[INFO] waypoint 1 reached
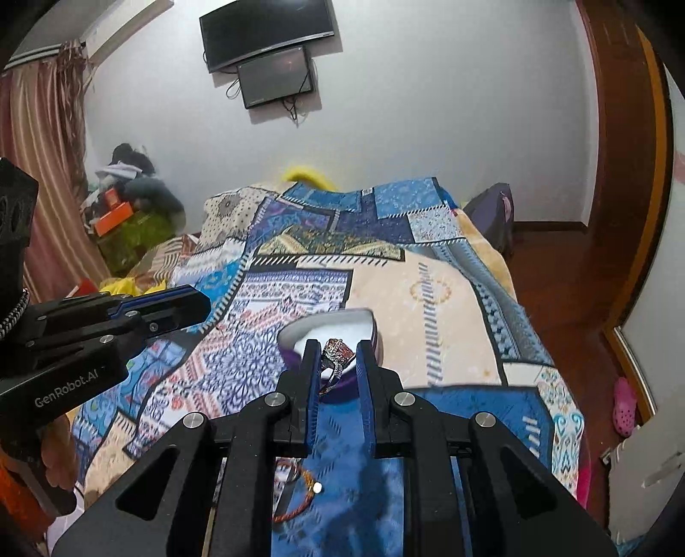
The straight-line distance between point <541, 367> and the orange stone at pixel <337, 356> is 22.4 centimetres.
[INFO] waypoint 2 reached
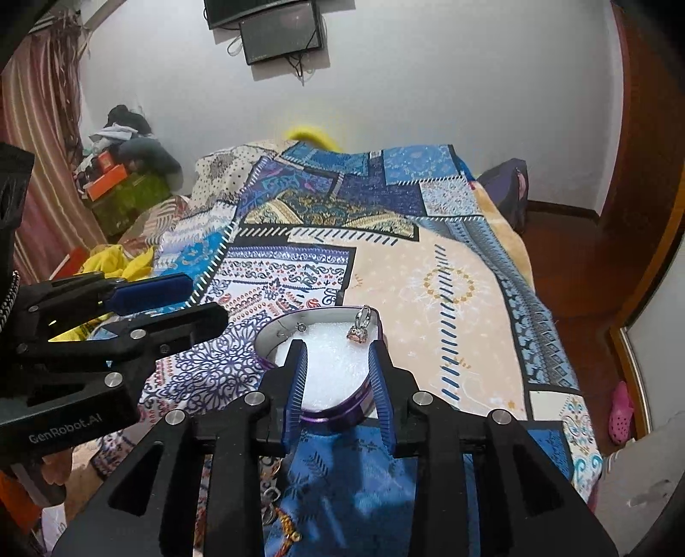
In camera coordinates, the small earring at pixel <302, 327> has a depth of 22.2 centimetres.
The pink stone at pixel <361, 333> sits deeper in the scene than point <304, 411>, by 5.5 centimetres.
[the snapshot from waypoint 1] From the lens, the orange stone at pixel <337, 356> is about 12.9 centimetres away.
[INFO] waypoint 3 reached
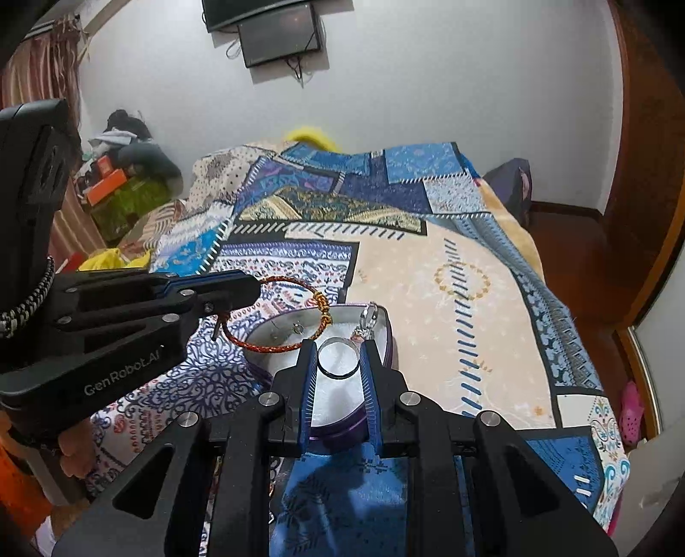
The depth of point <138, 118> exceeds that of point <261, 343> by 99.8 centimetres.
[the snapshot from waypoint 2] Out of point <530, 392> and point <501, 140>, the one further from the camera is point <501, 140>.
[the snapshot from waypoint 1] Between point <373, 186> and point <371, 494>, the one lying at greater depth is point <373, 186>.
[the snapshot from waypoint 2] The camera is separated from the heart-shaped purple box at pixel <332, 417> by 14.9 centimetres.
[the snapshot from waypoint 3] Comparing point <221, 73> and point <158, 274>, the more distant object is point <221, 73>.
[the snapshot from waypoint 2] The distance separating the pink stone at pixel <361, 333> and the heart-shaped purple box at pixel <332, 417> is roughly 7.2 centimetres.
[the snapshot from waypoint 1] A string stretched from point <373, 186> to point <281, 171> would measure 55.2 centimetres.
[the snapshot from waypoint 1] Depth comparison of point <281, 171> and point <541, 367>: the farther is point <281, 171>.
